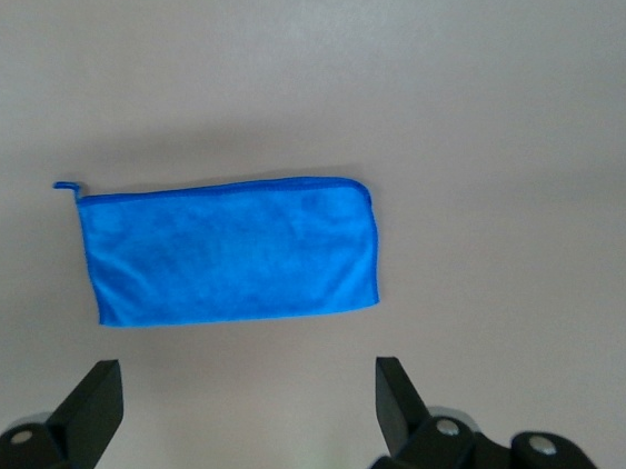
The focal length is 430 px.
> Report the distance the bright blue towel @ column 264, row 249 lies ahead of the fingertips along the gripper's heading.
about 276 millimeters
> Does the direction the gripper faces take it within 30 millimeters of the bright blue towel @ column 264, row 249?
yes
